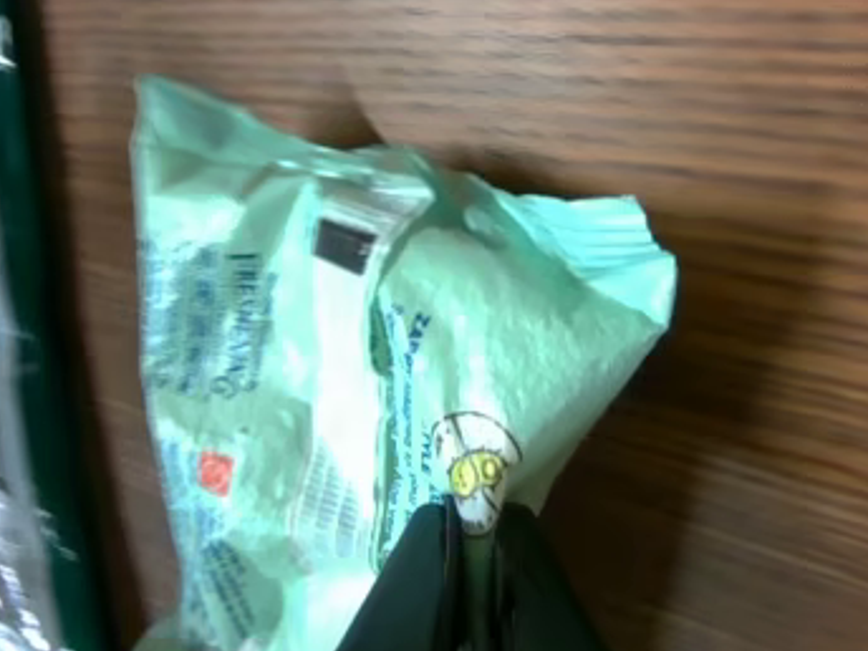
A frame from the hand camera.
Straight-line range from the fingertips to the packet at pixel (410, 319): 2.7 centimeters.
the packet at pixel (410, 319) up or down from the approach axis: Up.
